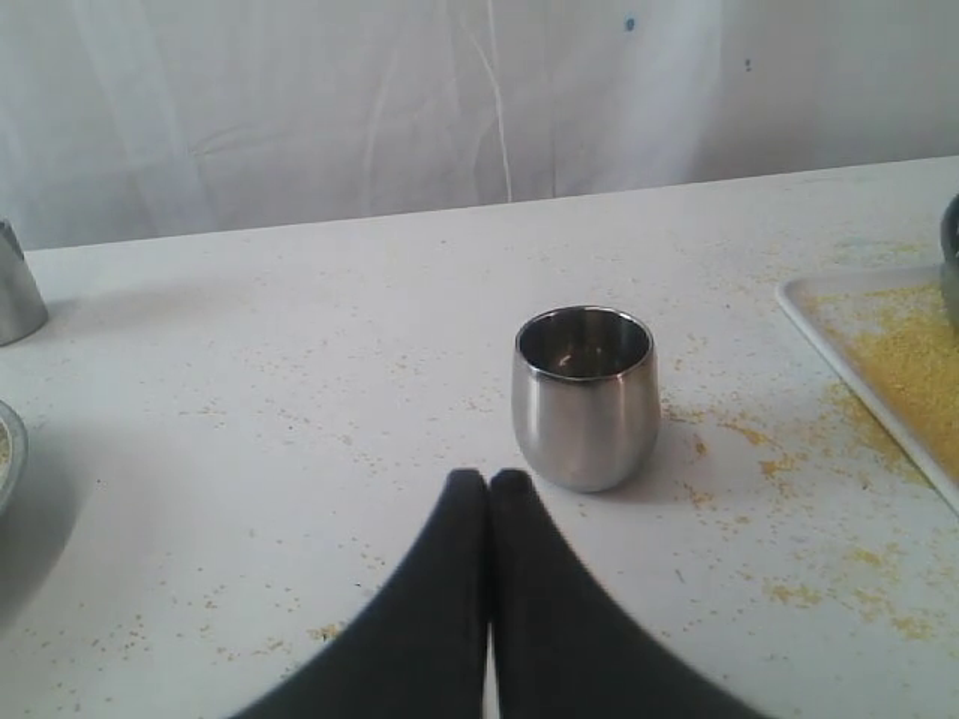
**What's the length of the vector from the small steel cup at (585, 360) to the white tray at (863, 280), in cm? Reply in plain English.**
The small steel cup at (585, 360) and the white tray at (863, 280) sit about 27.1cm from each other.

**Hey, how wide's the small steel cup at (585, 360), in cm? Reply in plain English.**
From the image, the width of the small steel cup at (585, 360) is estimated at 7.0cm.

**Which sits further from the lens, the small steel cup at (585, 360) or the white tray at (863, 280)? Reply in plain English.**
Of the white tray at (863, 280) and the small steel cup at (585, 360), the one with the larger depth is the white tray.

